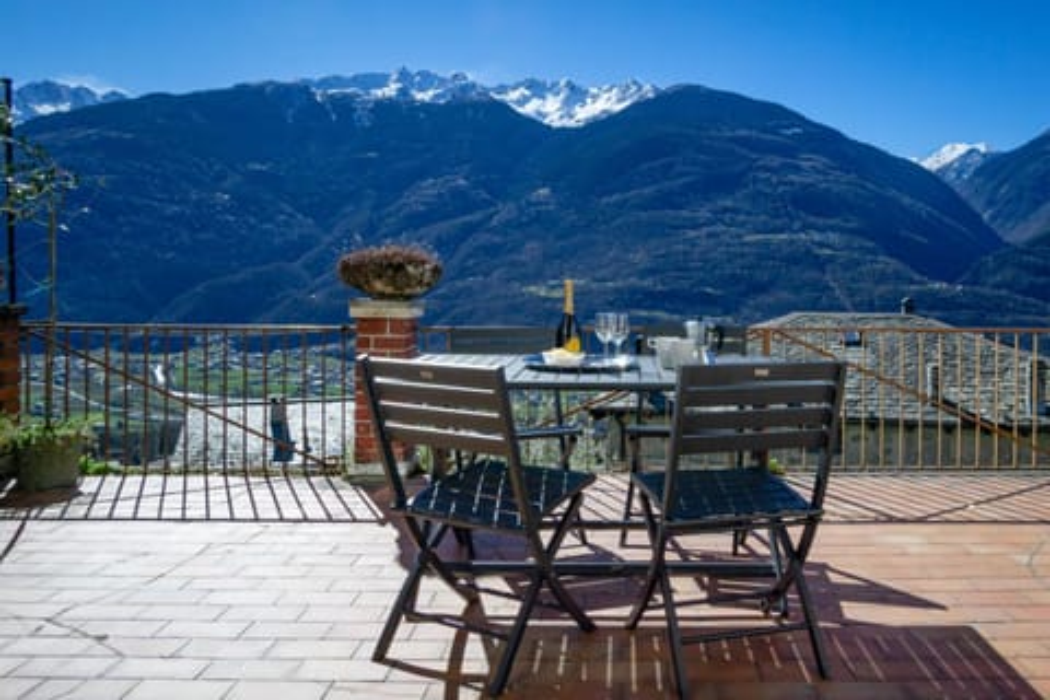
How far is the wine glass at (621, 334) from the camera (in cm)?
298.8
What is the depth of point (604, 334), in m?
2.996
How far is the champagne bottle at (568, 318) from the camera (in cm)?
320.6
